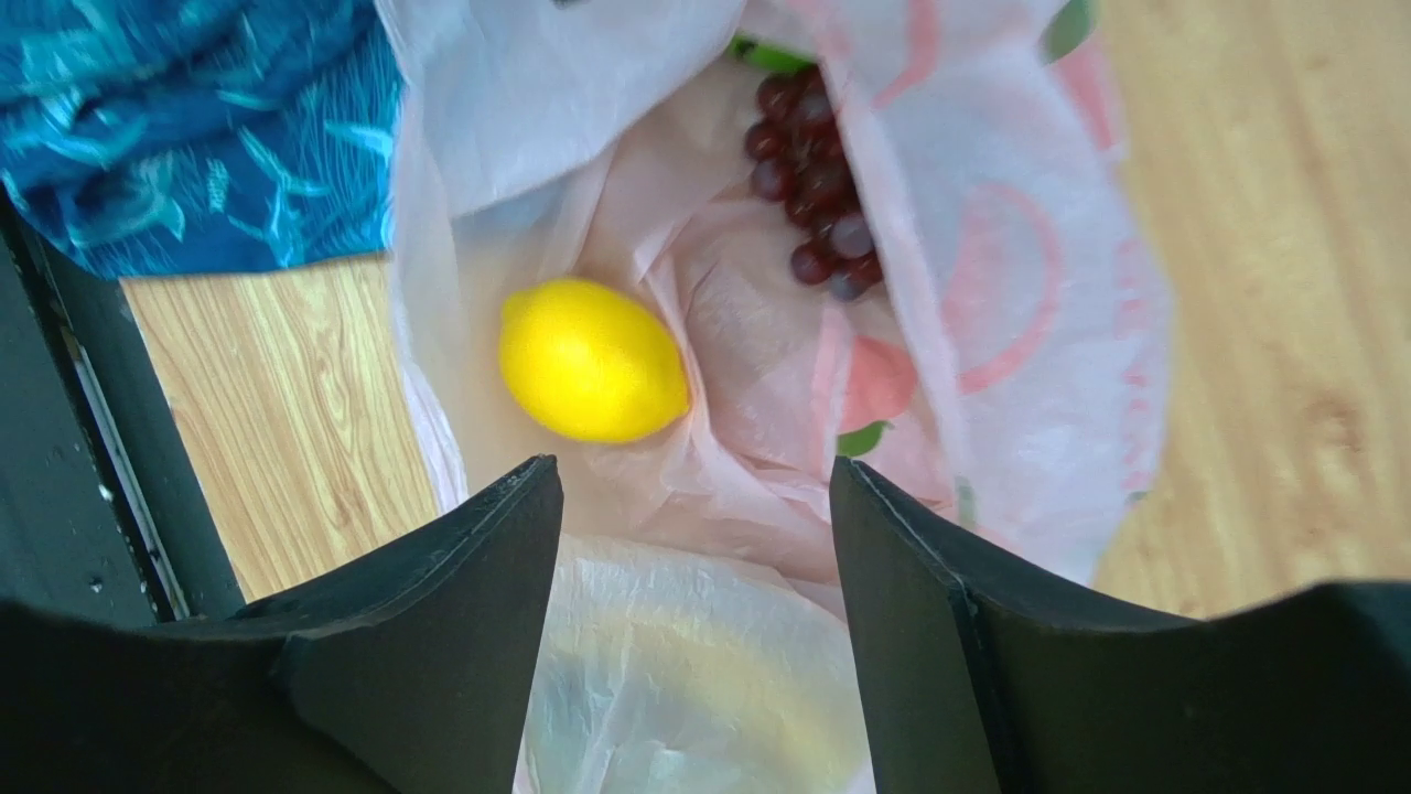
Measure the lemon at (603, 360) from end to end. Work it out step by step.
Physical size: about 7.7 cm
Opposite edges: (499, 360), (680, 360)
Size in pixels = 680 - 499 = 181 px
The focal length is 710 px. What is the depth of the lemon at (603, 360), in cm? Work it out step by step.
Depth = focal length * physical size / size in pixels = 710 * 7.7 / 181 = 30.2 cm
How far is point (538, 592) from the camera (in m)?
0.133
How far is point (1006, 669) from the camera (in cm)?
6.4
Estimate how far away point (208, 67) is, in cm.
31.3
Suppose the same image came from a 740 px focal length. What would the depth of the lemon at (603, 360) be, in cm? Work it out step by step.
Depth = focal length * physical size / size in pixels = 740 * 7.7 / 181 = 31.5 cm
